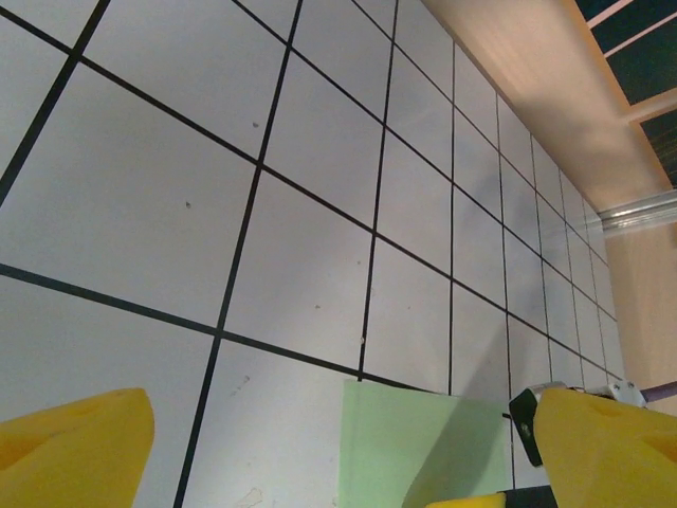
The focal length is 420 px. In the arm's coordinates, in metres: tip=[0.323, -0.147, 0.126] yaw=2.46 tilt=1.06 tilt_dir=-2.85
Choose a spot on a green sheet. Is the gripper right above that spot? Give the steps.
Green sheet: at (424, 446)
Spot straight below the gripper: (142, 407)
Offset right in the picture ≈ 0.193 m
Offset up in the picture ≈ -0.025 m
Picture right, in the arm's axes = (cos(yaw), sin(yaw)) = (cos(2.46), sin(2.46)) = (-0.777, 0.630)
Picture up, in the arm's axes = (-sin(yaw), cos(yaw)) = (-0.630, -0.777)
Move = offset right × picture right + offset up × picture up = 0.193 × (-0.777, 0.630) + (-0.025) × (-0.630, -0.777) = (-0.134, 0.141) m
Goal = tip + move = (0.323, -0.147) + (-0.134, 0.141) = (0.189, -0.006) m
Distance to move = √((-0.134)² + 0.141²) = 0.195 m
Lined up (within 0.02 m)? 0.195 ≥ 0.02, so no
